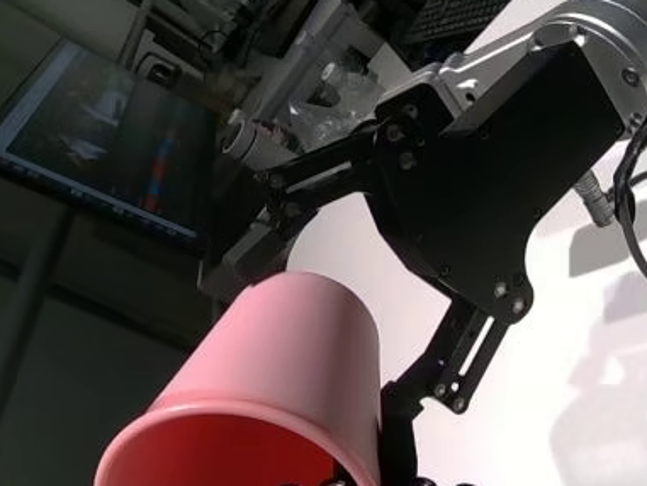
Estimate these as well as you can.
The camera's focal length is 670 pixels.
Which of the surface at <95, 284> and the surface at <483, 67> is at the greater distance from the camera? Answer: The surface at <95, 284> is the more distant one.
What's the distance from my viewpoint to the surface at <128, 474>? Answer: Around 15.8 cm.
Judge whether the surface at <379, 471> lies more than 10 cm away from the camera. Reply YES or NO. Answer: YES
